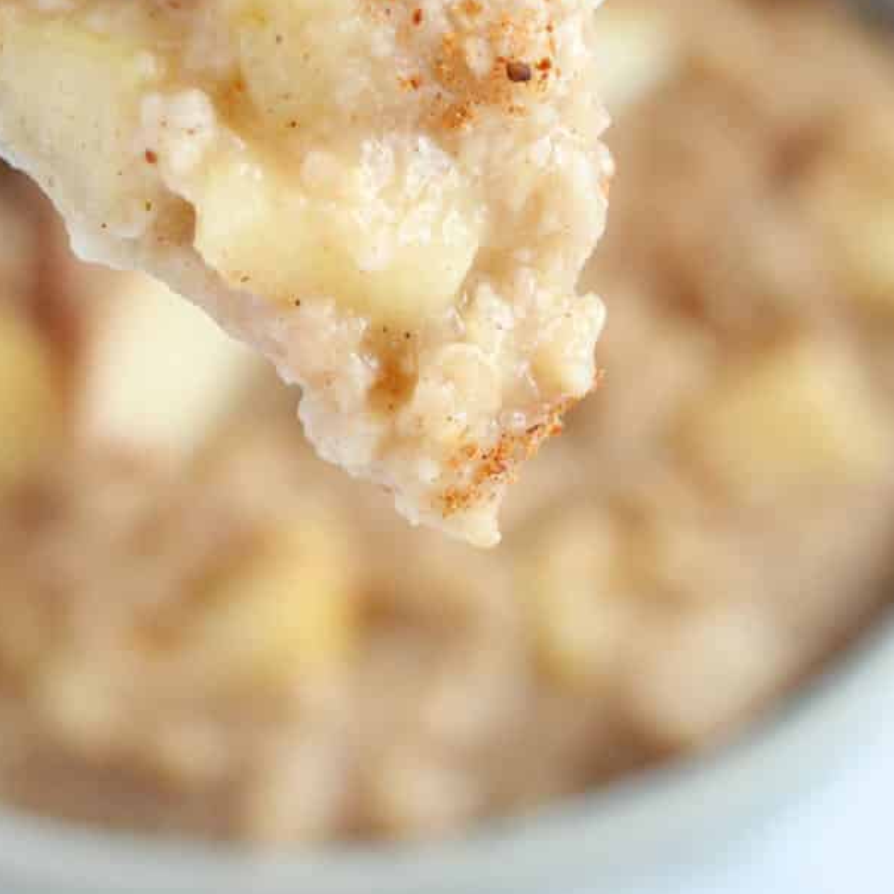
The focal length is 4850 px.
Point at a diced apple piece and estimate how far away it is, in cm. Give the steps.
Location: (339, 235)
Edges: (198, 214), (475, 254)
Size in the image = sqrt((475 - 198)^2 + (254 - 214)^2) = 280 px
Real size: about 1.8 cm
Distance from the camera = focal length * real size / size in the image = 4850 * 1.8 / 280 = 31.2 cm
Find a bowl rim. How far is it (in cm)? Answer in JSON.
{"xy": [192, 863], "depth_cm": 37.8}
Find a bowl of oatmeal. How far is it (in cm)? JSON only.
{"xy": [144, 489], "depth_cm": 41.5}
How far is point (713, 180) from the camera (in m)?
0.44
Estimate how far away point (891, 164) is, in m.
0.43
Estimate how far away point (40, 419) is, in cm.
41.9
